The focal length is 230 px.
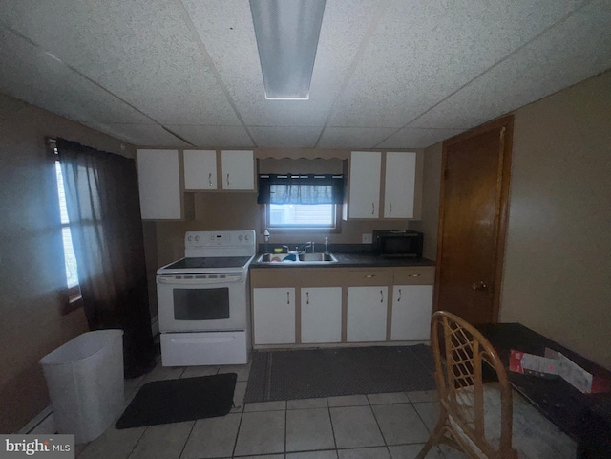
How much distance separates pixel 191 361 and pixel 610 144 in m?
3.25

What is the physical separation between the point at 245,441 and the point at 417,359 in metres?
1.76

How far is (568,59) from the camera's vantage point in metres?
1.03

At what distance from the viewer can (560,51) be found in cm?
98

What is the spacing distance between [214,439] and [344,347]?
145 cm

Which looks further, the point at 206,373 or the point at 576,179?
the point at 206,373

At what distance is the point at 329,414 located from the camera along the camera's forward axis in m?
1.72

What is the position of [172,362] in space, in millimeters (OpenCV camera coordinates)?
(-1277, 1277, 2176)

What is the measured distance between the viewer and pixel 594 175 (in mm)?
1162

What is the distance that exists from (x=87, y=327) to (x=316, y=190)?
258 cm

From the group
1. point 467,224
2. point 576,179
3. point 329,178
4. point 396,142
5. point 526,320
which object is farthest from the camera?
point 329,178

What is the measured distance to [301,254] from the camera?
2.90 m

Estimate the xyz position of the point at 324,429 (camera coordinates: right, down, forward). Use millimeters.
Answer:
(131, 1406, 1596)

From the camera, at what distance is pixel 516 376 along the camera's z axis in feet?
3.57

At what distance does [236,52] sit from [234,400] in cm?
234

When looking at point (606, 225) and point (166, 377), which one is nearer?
point (606, 225)

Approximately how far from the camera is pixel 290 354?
242 centimetres

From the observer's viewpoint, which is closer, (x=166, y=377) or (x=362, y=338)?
(x=166, y=377)

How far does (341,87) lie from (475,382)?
5.17ft

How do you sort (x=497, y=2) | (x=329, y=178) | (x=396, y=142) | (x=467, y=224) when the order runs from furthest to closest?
1. (x=329, y=178)
2. (x=396, y=142)
3. (x=467, y=224)
4. (x=497, y=2)

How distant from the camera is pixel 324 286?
2.44 meters

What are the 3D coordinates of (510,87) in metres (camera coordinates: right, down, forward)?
(1.16, -0.80, 1.28)

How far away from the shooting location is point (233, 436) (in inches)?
61.1
